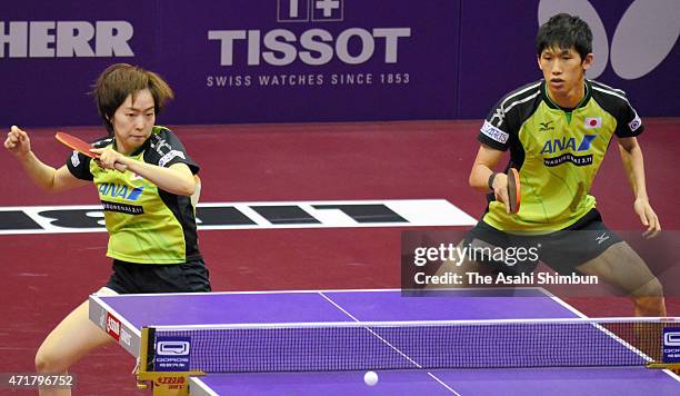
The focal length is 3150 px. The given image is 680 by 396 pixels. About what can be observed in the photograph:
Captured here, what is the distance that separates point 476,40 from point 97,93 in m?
16.0

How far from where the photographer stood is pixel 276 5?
28.2m

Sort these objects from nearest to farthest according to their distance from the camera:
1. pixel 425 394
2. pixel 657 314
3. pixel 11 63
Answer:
pixel 425 394 → pixel 657 314 → pixel 11 63

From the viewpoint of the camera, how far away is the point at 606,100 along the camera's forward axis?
15.1 meters

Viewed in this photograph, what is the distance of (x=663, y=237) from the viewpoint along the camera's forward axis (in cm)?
2130

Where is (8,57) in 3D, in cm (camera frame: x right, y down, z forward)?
(-287, -122, 2730)

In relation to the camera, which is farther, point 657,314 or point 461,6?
point 461,6

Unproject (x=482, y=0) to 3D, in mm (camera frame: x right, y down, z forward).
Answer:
(1324, -1829, 29222)

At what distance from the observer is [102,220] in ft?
75.2

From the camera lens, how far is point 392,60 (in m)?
29.0

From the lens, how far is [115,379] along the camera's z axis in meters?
16.4

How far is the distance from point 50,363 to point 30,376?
3.18 m

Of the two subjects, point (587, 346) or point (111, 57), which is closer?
point (587, 346)

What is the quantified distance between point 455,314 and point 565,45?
177 cm

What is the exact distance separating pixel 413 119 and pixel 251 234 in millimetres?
7295

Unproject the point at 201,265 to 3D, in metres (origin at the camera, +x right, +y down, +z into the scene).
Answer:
(-0.61, 0.30, 13.93)

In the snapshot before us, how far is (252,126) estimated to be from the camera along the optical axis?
28.8 m

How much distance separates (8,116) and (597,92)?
520 inches

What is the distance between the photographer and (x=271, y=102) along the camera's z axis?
28800 mm

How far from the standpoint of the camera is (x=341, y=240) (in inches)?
874

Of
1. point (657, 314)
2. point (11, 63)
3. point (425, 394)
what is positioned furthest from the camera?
point (11, 63)

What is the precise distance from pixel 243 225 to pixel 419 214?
1463mm

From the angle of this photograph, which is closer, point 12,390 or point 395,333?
point 395,333
